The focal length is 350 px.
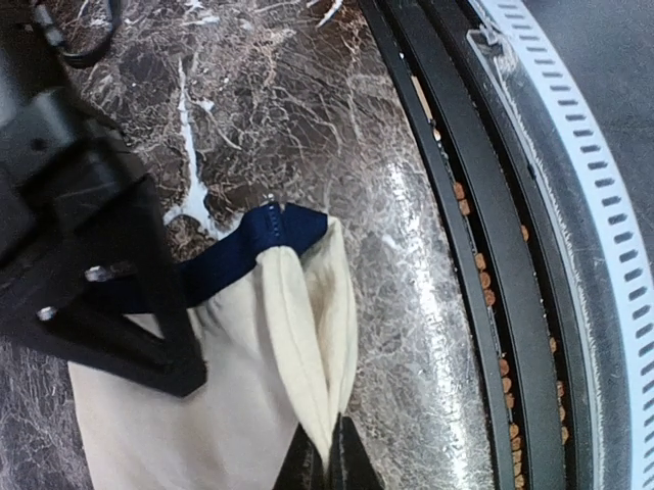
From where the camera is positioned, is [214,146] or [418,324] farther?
[214,146]

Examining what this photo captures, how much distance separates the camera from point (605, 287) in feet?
0.455

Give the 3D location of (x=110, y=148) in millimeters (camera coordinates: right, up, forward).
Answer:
(-45, 21, 64)

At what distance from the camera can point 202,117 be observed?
0.568ft

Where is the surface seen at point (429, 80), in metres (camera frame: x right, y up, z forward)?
(0.062, 0.092, 0.173)

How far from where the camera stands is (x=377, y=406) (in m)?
0.137

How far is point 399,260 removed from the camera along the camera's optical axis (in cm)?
15.1

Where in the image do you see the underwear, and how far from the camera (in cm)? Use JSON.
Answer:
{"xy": [257, 388], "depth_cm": 13.2}

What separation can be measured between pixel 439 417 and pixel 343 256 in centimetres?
8.2

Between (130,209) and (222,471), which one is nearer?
(130,209)

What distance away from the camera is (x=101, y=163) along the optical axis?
63mm

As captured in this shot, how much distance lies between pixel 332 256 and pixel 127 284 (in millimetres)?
86

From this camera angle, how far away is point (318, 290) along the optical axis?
0.415ft

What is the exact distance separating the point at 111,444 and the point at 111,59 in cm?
23.8

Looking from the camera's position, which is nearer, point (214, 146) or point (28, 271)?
point (28, 271)

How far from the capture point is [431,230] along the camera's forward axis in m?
0.154

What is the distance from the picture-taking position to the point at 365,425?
0.135 meters

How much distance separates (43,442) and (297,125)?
0.229 metres
